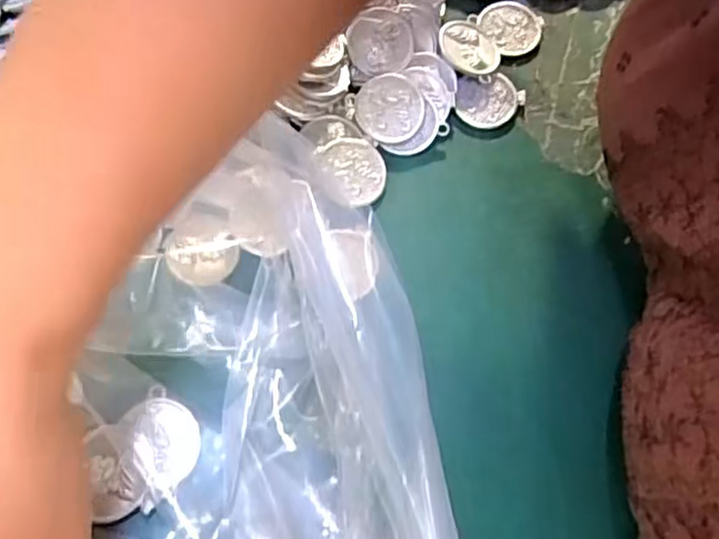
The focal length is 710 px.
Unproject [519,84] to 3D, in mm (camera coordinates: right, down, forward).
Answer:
(72, -84, 311)

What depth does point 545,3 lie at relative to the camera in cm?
32.8

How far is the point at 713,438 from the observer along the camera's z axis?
0.20 m

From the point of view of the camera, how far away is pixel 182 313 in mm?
252

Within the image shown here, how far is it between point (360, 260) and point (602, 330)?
0.11 metres

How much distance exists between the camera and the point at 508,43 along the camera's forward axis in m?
0.32

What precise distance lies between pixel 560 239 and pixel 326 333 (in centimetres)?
11.4

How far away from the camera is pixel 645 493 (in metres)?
0.23

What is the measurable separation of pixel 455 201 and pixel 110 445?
156mm

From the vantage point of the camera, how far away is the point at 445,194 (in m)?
0.29

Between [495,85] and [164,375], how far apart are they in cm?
18.2

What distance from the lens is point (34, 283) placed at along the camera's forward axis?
0.17 meters

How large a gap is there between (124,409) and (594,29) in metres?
0.26

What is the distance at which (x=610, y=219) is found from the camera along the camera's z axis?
291 mm

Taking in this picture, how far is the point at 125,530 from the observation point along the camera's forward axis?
9.64 inches

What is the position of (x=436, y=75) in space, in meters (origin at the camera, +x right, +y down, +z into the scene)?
(0.034, -0.086, 0.300)

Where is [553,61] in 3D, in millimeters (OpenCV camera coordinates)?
(89, -97, 317)

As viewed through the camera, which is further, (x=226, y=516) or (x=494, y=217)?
(x=494, y=217)

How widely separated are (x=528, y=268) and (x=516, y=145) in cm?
5.5
